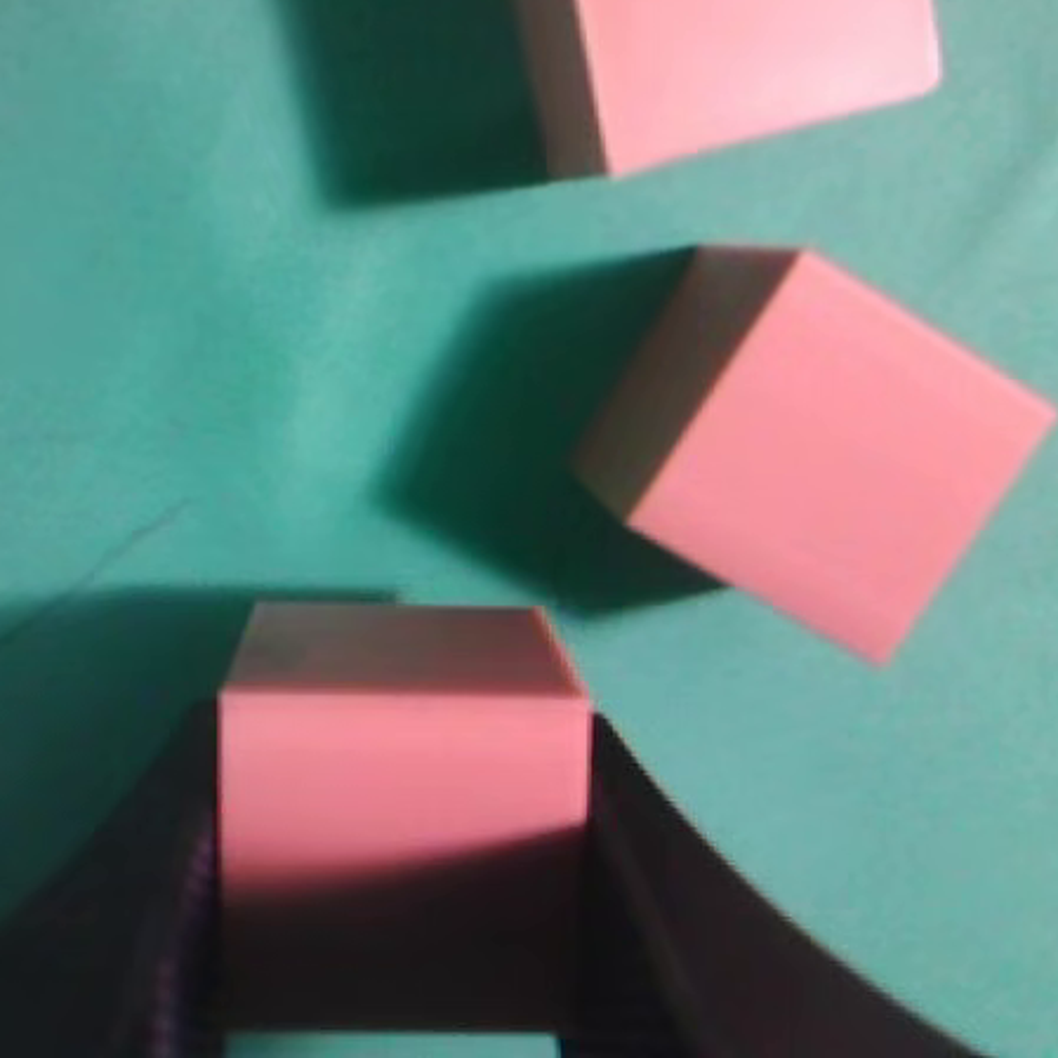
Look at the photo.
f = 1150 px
Query: Ignore everything else; how wide is the cube located at 797,434?
Result: approximately 3.9 cm
